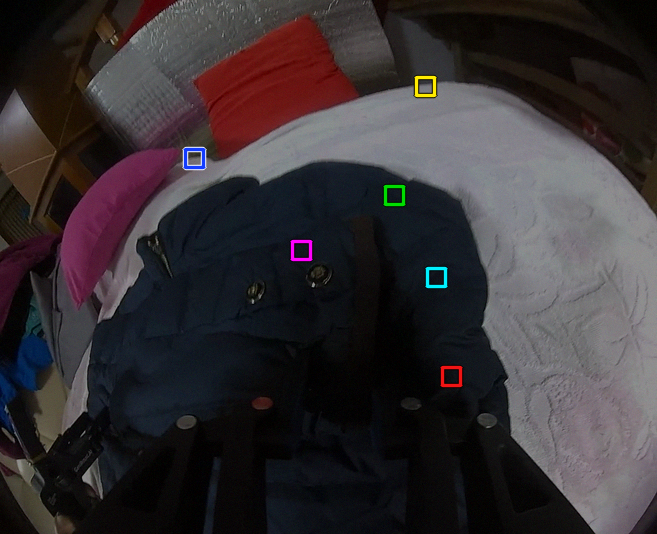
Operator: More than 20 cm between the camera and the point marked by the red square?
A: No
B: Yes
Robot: A
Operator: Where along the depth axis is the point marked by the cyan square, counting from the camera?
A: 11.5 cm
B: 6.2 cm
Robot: A
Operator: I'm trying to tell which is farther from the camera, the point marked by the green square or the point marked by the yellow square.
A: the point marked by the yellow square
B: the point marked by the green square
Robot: A
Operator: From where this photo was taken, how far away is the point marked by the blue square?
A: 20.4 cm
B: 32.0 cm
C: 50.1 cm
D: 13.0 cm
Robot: C
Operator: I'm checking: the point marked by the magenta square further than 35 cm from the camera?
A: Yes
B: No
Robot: B
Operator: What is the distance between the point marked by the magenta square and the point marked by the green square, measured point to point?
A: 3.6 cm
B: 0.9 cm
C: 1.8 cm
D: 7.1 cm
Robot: D
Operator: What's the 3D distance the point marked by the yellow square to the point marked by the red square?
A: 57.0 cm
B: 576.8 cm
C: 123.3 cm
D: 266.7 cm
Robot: A
